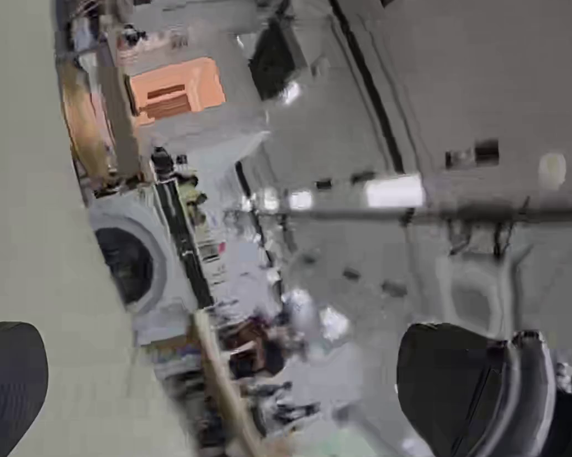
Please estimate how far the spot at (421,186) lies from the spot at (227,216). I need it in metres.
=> 6.787 metres
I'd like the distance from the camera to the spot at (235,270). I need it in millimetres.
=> 9531 millimetres
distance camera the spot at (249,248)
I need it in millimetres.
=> 9609 millimetres
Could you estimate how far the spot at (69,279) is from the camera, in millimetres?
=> 502 millimetres
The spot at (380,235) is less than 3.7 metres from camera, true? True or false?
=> false
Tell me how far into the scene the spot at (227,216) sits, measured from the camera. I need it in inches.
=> 370.6 inches
